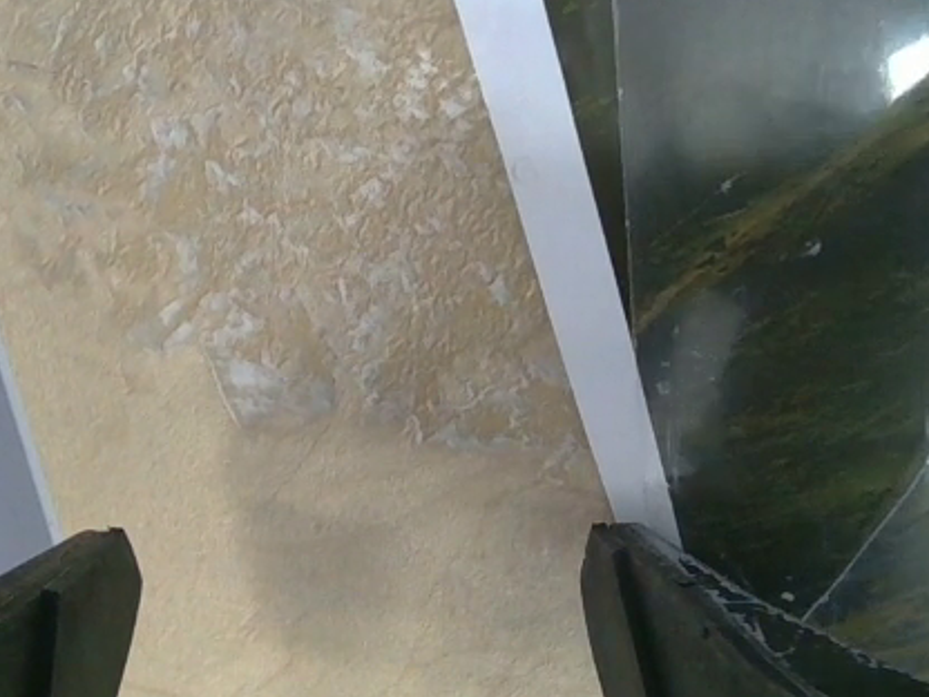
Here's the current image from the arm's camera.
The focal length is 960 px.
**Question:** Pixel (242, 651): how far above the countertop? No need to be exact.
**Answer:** ~0.00 meters

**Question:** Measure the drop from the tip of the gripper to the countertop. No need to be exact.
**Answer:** ~0.02 meters

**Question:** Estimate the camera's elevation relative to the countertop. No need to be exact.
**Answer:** ~0.14 meters

